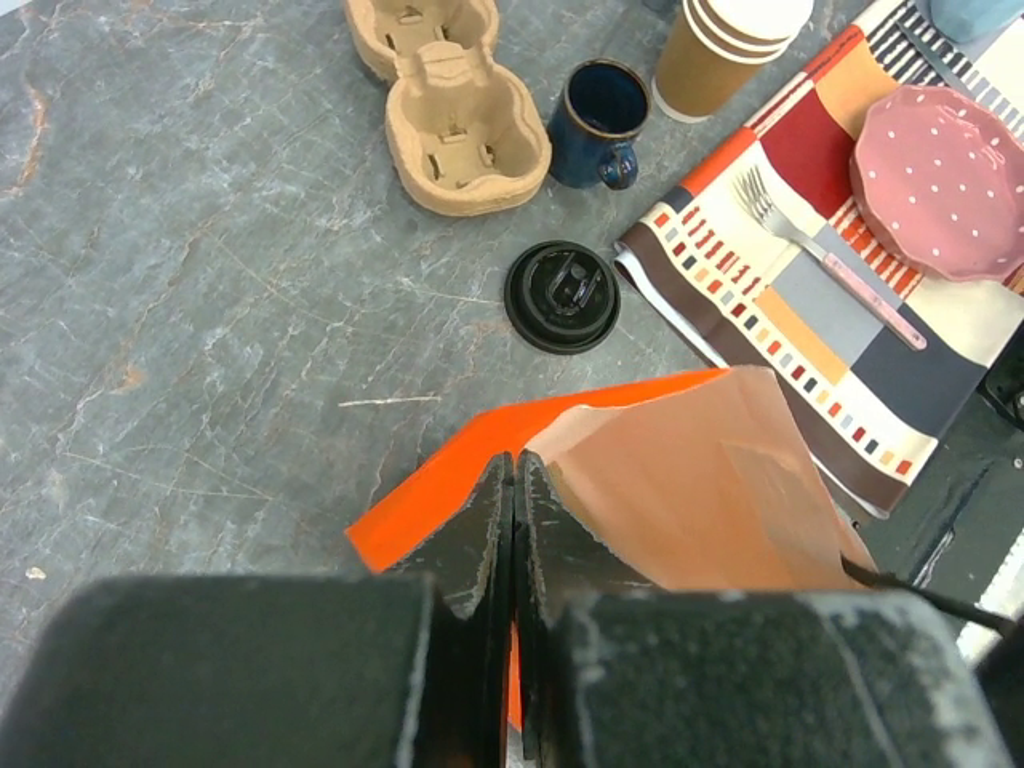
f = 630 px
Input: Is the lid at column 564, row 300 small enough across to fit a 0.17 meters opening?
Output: Yes.
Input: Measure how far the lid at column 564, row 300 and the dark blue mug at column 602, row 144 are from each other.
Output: 0.111 meters.
